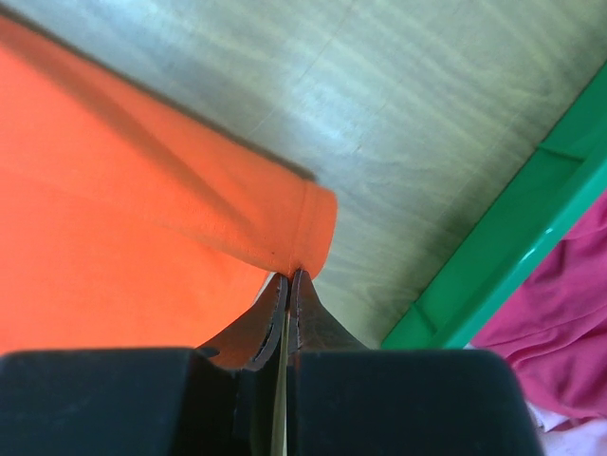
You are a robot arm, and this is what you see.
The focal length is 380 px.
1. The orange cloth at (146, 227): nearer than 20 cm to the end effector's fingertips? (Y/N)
Y
